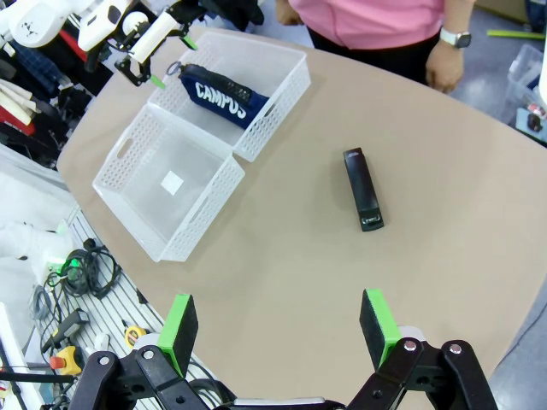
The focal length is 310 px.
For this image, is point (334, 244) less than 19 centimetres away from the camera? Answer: No
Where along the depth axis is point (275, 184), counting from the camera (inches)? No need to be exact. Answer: That's 20 inches.
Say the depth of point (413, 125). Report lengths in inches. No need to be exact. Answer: About 18 inches from the camera.
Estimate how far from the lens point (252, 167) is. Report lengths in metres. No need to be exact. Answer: It's roughly 0.54 metres from the lens.
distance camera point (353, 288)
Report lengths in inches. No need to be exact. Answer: 16 inches.
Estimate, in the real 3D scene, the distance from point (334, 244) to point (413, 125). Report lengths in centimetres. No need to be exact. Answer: My estimate is 23 centimetres.
